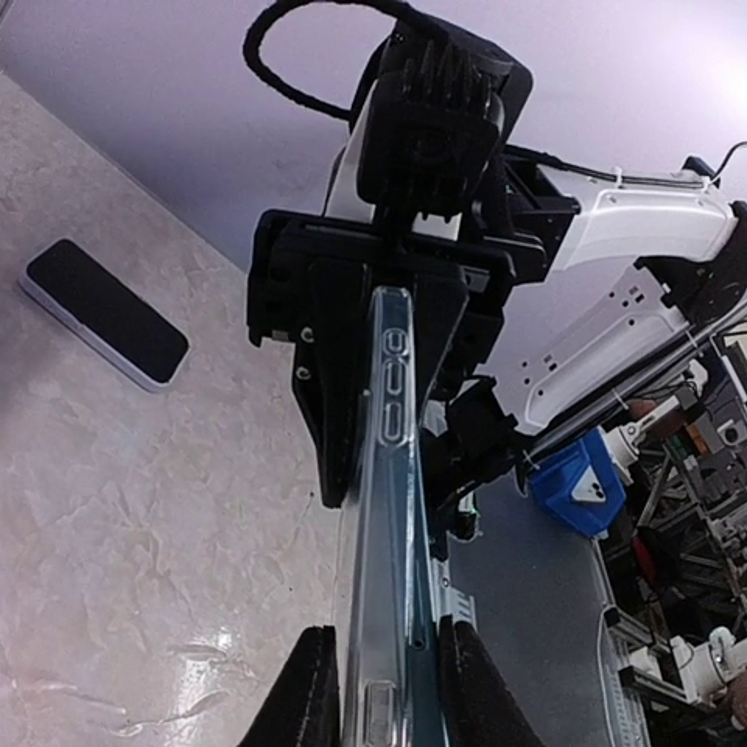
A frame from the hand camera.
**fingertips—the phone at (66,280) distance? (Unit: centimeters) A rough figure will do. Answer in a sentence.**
The gap from the gripper tips to the phone at (66,280) is around 40 cm.

